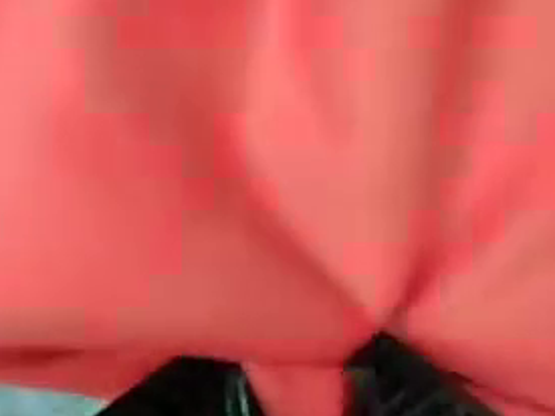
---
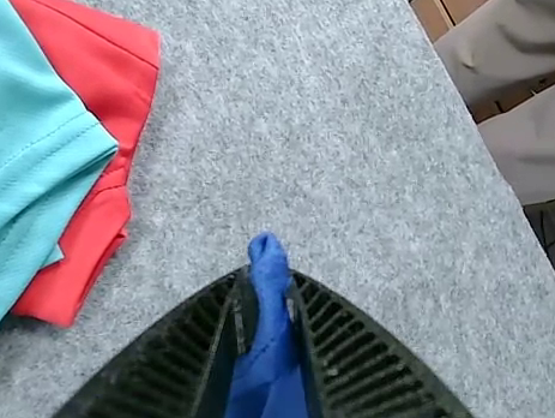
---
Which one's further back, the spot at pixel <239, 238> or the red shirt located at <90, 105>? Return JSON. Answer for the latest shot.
{"estimate": "spot at pixel <239, 238>"}
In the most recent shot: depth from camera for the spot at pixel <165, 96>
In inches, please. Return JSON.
{"estimate_in": 9.7}
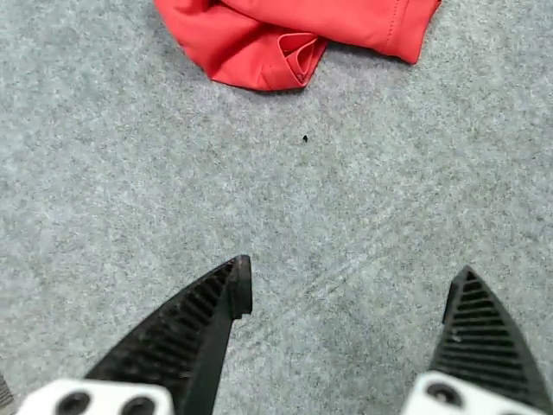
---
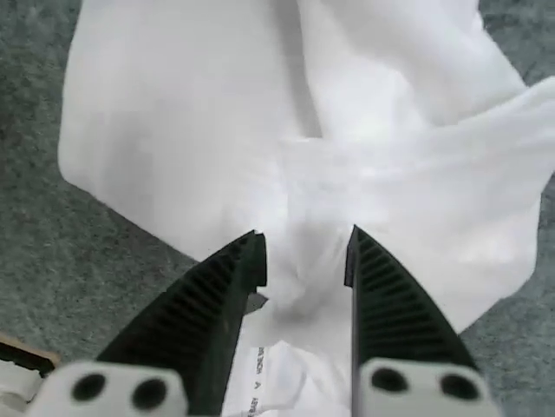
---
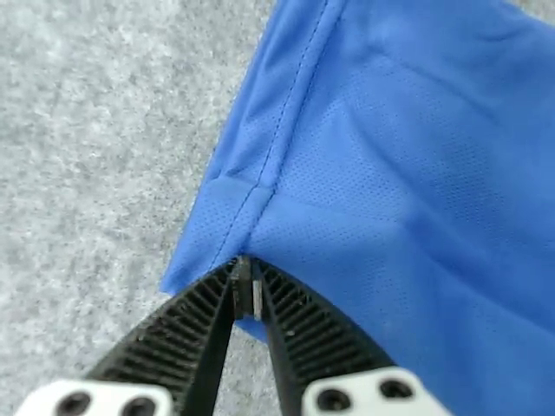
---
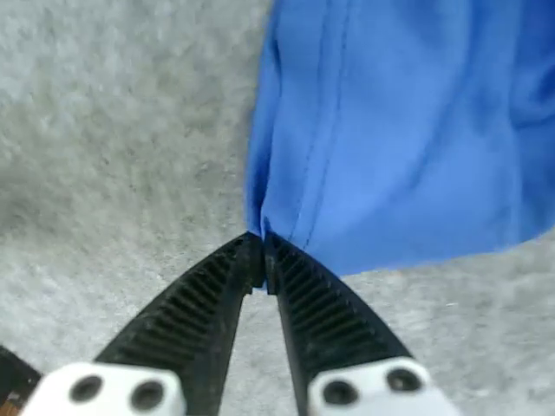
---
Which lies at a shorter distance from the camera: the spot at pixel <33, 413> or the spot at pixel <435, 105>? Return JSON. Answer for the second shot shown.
{"estimate": "spot at pixel <33, 413>"}
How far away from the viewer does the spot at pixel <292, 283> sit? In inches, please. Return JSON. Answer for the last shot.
{"estimate_in": 4.3}
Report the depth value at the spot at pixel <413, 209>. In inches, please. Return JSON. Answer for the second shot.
{"estimate_in": 11.7}
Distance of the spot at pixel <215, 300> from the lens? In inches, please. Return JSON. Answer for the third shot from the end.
{"estimate_in": 4.1}
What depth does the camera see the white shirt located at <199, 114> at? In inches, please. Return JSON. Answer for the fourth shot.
{"estimate_in": 6.4}
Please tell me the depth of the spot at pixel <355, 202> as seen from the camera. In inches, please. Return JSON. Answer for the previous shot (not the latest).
{"estimate_in": 5.2}
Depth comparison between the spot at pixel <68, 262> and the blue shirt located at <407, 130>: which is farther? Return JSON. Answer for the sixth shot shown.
{"estimate": "spot at pixel <68, 262>"}
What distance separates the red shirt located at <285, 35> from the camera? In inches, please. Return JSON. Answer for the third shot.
{"estimate_in": 11.0}
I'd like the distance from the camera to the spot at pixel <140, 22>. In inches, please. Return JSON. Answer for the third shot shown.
{"estimate_in": 12.3}
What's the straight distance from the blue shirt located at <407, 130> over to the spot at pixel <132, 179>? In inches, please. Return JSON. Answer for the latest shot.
{"estimate_in": 4.4}
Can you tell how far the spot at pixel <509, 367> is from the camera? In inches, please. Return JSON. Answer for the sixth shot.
{"estimate_in": 8.0}
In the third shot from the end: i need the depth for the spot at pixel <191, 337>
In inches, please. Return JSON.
{"estimate_in": 3.6}
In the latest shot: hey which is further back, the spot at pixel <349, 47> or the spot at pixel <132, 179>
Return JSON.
{"estimate": "spot at pixel <132, 179>"}
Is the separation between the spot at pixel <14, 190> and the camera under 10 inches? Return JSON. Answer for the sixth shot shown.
{"estimate": true}
